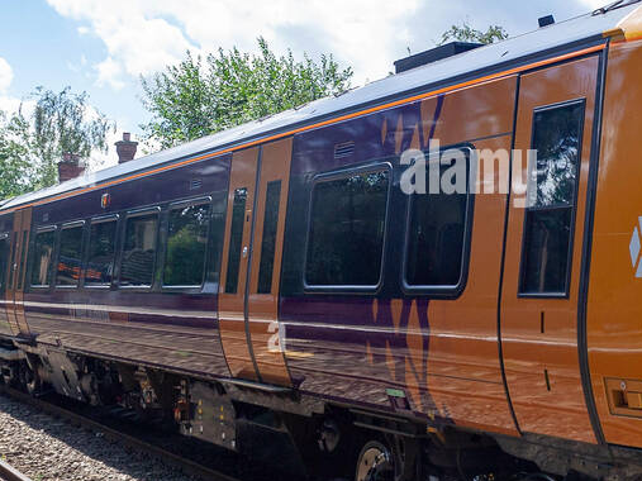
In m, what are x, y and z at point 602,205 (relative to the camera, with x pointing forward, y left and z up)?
(4.88, -1.39, 0.17)

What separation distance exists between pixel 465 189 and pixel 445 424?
146cm

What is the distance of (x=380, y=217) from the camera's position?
6.94m

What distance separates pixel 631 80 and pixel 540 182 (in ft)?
2.66

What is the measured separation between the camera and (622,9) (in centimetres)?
523

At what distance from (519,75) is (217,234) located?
182 inches

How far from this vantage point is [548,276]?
524cm

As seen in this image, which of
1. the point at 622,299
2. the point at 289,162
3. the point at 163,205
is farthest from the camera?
the point at 163,205

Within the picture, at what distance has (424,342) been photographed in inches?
248

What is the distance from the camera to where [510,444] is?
18.5 ft

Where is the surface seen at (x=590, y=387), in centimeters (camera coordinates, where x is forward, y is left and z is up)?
(489, -134, -73)

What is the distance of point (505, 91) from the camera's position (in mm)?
5748

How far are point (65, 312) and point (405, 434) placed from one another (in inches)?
335

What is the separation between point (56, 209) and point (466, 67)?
9.95 metres

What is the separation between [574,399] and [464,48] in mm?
3201

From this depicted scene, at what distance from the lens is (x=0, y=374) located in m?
20.0

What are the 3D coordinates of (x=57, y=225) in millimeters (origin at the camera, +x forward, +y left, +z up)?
(14966, 3651, 208)

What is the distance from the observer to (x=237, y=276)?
30.0ft

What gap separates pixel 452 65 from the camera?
6619mm

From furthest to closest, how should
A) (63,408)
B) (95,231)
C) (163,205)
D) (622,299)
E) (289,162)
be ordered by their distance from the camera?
1. (63,408)
2. (95,231)
3. (163,205)
4. (289,162)
5. (622,299)

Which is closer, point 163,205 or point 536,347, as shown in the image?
point 536,347

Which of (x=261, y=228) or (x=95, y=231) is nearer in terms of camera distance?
(x=261, y=228)

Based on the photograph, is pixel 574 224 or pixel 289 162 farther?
pixel 289 162
